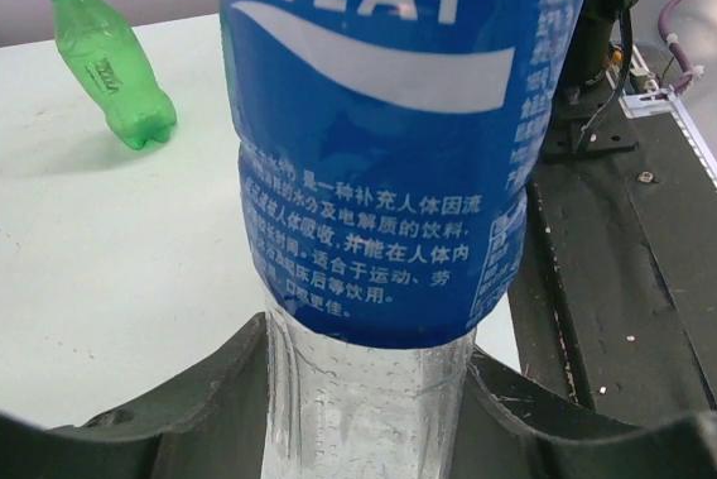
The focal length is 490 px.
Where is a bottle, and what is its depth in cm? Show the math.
Position in the image: (99, 47)
Edges: (70, 68), (132, 31)
Size in the image = sqrt((132 - 70)^2 + (68 - 31)^2) = 72 px
Actual size: about 5.9 cm
Distance = focal length * actual size / size in the image = 490 * 5.9 / 72 = 40.2 cm
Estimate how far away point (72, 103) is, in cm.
54.8
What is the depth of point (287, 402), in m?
0.116
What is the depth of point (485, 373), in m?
0.100
